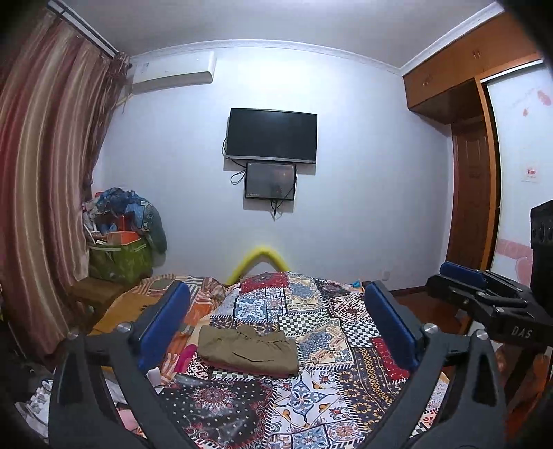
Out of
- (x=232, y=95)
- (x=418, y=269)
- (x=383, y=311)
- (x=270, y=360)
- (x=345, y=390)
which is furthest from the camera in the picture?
(x=418, y=269)

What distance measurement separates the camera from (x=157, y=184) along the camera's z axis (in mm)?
1630

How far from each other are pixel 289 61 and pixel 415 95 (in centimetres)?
133.2

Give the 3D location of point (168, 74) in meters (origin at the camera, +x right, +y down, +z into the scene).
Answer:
(-0.978, -1.334, 1.370)

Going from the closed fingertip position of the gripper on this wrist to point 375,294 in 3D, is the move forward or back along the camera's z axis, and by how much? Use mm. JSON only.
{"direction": "back", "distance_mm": 37}

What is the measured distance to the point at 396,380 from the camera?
39.3 centimetres

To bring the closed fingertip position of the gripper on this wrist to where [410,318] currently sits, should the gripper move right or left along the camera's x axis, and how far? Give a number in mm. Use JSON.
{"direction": "right", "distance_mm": 56}

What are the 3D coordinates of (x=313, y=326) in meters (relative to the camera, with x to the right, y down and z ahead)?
(0.139, 0.400, 0.738)

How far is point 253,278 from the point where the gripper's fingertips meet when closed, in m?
1.005

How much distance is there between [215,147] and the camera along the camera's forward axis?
1.641 metres

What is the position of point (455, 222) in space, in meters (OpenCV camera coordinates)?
(2.014, -0.005, 1.782)

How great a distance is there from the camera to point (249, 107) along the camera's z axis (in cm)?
161.4

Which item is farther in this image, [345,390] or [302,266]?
[302,266]

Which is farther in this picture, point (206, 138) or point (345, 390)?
point (206, 138)

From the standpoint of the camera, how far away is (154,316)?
0.082 m

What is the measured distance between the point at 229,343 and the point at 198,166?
147.4 centimetres

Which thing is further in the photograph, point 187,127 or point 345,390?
point 187,127

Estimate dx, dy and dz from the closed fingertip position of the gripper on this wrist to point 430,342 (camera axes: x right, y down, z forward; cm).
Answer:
(5.7, 1.0, -7.7)

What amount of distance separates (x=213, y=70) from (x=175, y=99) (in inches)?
17.05

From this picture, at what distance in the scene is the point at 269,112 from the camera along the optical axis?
5.184ft

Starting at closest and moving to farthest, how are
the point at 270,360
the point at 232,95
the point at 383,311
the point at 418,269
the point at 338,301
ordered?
the point at 383,311 < the point at 270,360 < the point at 338,301 < the point at 232,95 < the point at 418,269

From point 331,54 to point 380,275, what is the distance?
7.624 ft

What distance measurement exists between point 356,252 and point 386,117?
137.6 centimetres

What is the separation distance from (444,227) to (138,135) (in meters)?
3.418

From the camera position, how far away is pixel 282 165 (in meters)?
1.644

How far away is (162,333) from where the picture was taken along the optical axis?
0.081 metres

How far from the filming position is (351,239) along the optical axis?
1.852 metres
